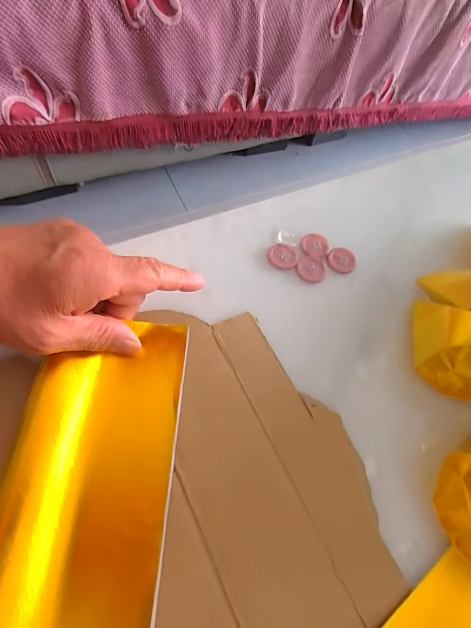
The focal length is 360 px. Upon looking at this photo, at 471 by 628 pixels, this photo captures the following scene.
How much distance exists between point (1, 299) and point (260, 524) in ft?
0.624

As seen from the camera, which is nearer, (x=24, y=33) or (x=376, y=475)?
(x=376, y=475)

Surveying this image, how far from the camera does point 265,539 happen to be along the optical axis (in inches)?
8.23

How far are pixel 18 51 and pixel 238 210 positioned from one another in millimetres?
493

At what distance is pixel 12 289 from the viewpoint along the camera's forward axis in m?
0.177

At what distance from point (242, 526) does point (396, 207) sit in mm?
365

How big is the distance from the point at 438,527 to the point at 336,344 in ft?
0.418

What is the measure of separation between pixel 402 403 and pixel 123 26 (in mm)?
674

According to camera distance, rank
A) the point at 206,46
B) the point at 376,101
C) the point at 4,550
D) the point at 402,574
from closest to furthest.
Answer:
the point at 4,550
the point at 402,574
the point at 206,46
the point at 376,101

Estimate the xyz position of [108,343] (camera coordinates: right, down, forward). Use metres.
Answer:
(-0.080, 0.019, 0.226)

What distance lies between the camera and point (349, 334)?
0.274 metres

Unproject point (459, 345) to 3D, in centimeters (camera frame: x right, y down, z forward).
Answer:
(16.5, 2.3, 26.2)

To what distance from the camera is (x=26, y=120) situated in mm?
596

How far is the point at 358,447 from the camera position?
0.233 m

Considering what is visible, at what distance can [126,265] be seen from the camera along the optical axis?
203 mm

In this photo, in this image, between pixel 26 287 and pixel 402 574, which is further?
pixel 402 574

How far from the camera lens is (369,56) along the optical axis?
2.566 feet

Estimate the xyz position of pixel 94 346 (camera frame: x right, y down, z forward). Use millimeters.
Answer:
(-87, 20, 219)

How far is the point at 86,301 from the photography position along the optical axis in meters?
0.193

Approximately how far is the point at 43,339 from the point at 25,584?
119 mm

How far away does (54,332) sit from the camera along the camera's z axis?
0.636 feet

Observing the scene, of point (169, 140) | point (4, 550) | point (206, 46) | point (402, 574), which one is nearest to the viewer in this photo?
point (4, 550)

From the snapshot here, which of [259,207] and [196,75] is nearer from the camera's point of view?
[259,207]
